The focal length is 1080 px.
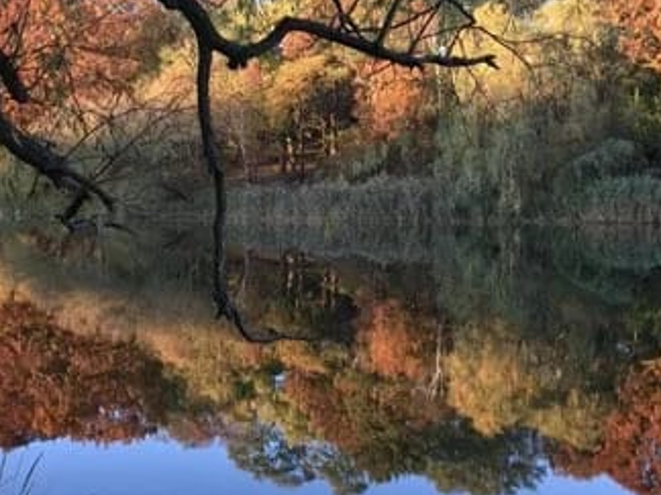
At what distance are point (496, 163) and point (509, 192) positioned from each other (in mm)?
735

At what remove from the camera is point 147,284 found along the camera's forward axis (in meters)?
14.8

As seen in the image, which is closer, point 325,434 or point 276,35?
point 276,35

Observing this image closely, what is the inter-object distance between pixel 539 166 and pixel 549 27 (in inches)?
752

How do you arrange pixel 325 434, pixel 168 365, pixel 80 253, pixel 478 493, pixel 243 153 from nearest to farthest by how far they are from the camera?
pixel 478 493 < pixel 325 434 < pixel 168 365 < pixel 80 253 < pixel 243 153

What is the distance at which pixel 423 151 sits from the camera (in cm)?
2519

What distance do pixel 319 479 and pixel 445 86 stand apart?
3693mm

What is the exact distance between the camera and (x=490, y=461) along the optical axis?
22.0ft

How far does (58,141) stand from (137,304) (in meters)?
10.0

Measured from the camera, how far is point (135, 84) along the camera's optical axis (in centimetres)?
288

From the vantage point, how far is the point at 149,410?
25.2ft

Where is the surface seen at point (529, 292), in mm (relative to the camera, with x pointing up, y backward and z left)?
(-565, -13746, -2508)

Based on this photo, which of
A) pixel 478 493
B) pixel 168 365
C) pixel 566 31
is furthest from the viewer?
pixel 168 365

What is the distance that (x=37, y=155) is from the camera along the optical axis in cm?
223

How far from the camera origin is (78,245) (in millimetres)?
23471

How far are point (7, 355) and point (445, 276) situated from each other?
7.54 meters

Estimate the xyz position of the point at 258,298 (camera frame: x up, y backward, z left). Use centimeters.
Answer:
(-60, -1263, 85)

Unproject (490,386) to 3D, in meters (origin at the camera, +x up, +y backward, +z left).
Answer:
(-1.09, -8.52, -1.25)

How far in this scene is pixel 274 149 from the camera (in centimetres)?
3219

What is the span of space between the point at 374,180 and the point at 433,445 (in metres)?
17.2

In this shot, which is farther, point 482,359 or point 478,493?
point 482,359

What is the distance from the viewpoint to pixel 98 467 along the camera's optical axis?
6.38 metres

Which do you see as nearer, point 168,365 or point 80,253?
point 168,365
